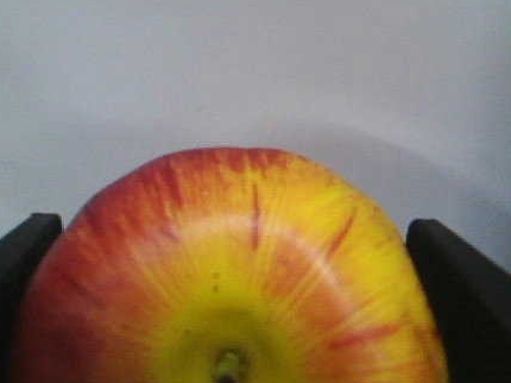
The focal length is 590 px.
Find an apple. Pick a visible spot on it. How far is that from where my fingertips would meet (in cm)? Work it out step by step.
Where the fingertips would meet: pixel (237, 259), depth ≈ 12.0 cm
Apple: pixel (229, 280), depth ≈ 8.9 cm
Forward = object depth - fingertip depth = 8.9 - 12.0 = -3.1 cm
Right of the fingertips ≈ -0.1 cm
Down from the fingertips ≈ -0.5 cm
Straight-line distance = √(forward² + right² + down²) = √((-3.1)² + (-0.1)² + (-0.5)²) = 3.1 cm
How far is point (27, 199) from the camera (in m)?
0.177
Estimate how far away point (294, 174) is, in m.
0.099
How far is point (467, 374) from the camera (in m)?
0.092
